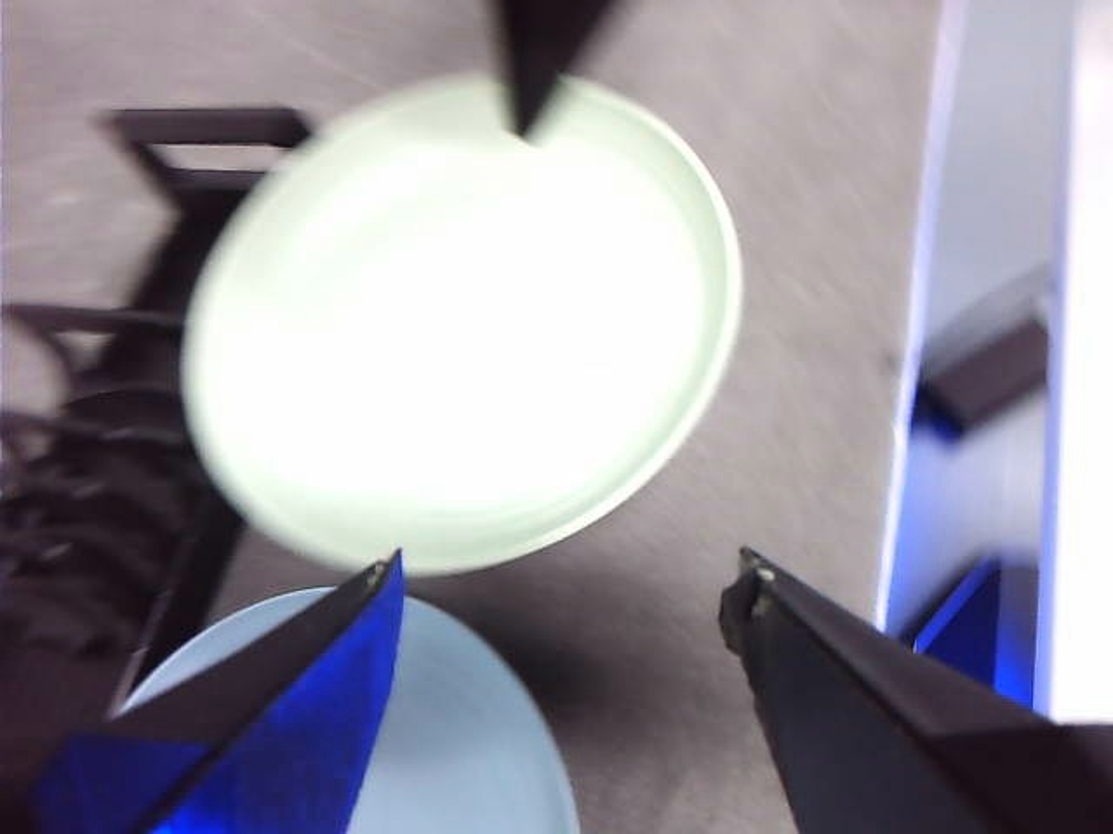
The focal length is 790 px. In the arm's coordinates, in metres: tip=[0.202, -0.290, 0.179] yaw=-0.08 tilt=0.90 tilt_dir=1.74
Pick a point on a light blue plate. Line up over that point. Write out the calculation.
Light blue plate: pixel (465, 760)
Going straight down, the gripper lands at: (715, 724)
Gap right in the image ≈ -0.092 m
Gap up in the image ≈ -0.009 m
Image right, in the arm's axes = (cos(yaw), sin(yaw)) = (cos(-0.08), sin(-0.08)) = (0.997, -0.080)
Image up, in the arm's axes = (-sin(yaw), cos(yaw)) = (0.080, 0.997)
Move = gap right × image right + gap up × image up = -0.092 × (0.997, -0.080) + (-0.009) × (0.080, 0.997) = (-0.092, -0.002) m
New position = tip + move = (0.202, -0.290) + (-0.092, -0.002) = (0.110, -0.292) m
Distance to move = √((-0.092)² + (-0.002)²) = 0.092 m
Lined up to begin with (within 0.02 m)? 0.092 ≥ 0.02, so no
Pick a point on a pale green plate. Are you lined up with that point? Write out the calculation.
Pale green plate: pixel (461, 329)
Going straight down, the gripper lands at: (715, 724)
Gap right in the image ≈ -0.075 m
Gap up in the image ≈ 0.136 m
Image right, in the arm's axes = (cos(yaw), sin(yaw)) = (cos(-0.08), sin(-0.08)) = (0.997, -0.080)
Image up, in the arm's axes = (-sin(yaw), cos(yaw)) = (0.080, 0.997)
Move = gap right × image right + gap up × image up = -0.075 × (0.997, -0.080) + 0.136 × (0.080, 0.997) = (-0.064, 0.142) m
New position = tip + move = (0.202, -0.290) + (-0.064, 0.142) = (0.138, -0.148) m
Distance to move = √((-0.064)² + 0.142²) = 0.156 m
Lined up (within 0.02 m)? 0.156 ≥ 0.02, so no
